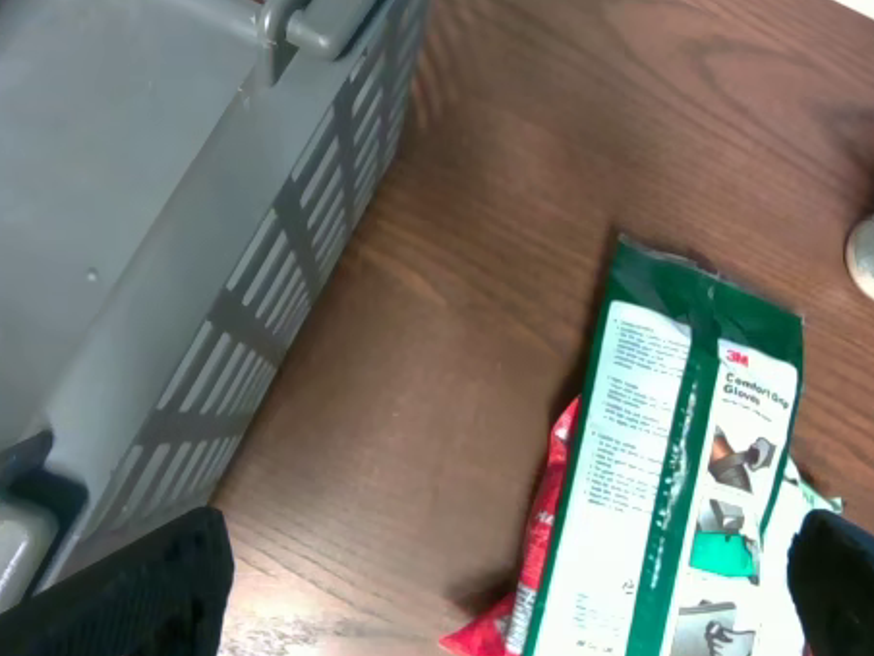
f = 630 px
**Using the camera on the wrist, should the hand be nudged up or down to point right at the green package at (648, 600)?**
Down.

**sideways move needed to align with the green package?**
Right: 7.6 cm.

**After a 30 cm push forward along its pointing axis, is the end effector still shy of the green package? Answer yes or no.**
No.

